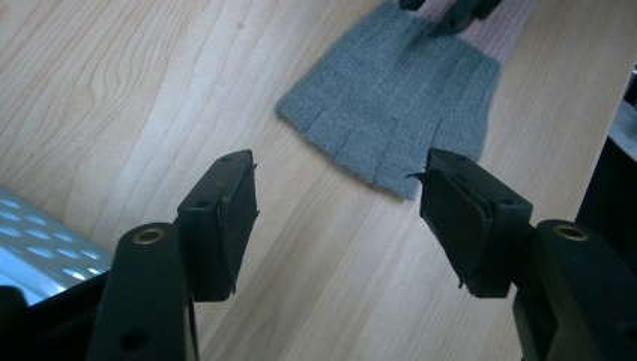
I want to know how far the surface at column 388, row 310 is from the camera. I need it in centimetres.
17.3 centimetres
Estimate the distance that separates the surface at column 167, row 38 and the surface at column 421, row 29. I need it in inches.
6.2 inches
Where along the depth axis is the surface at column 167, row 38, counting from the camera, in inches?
7.7 inches
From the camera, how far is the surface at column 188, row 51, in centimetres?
19.5 centimetres
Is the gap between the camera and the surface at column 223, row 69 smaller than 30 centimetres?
yep
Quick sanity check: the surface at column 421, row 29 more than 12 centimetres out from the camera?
yep
